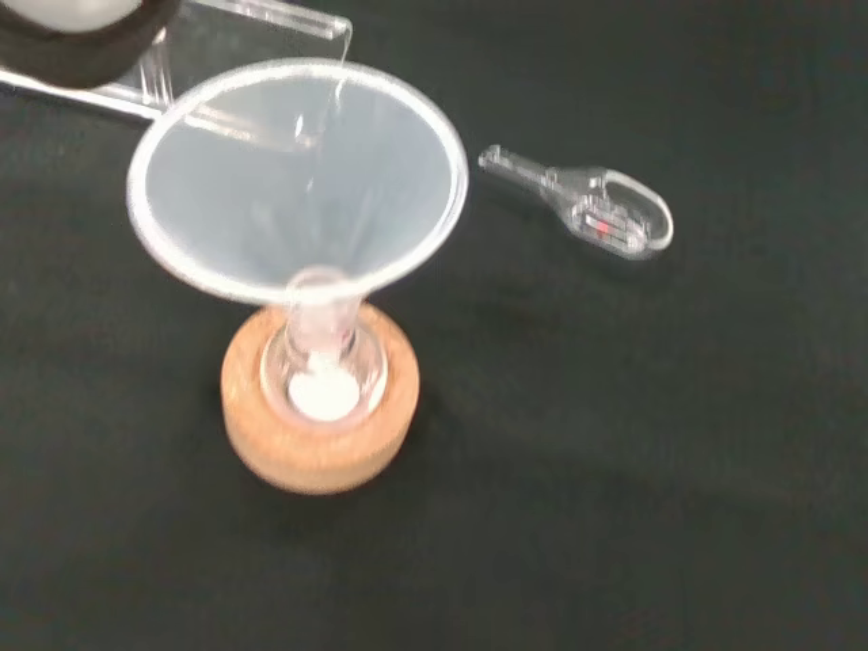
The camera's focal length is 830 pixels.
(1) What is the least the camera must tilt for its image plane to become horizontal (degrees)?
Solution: 32
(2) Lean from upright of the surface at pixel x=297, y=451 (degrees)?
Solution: 88
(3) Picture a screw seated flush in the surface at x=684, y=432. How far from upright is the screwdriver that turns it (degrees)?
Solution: 0
